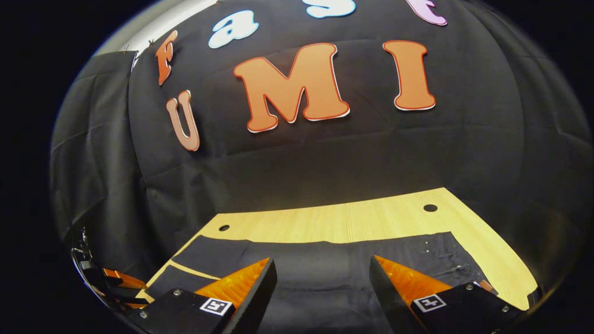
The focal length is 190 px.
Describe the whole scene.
A gripper with two orange and black fingers, each marked with a black and white tag, reaches toward a light wooden table with a dark cloth over part of it. Behind the table hangs a black, creased backdrop with large colourful letters reading "Fast UMI". The fisheye lens curves the view and leaves the corners dark.
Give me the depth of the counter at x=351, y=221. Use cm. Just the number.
61.5
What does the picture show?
A wide-angle view past two orange and black gripper fingers shows a light wooden table partly covered by dark cloth, with colourful letters on a black backdrop behind it.
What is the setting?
It is a light wooden table, partly covered with dark cloth, in front of a black fabric backdrop.
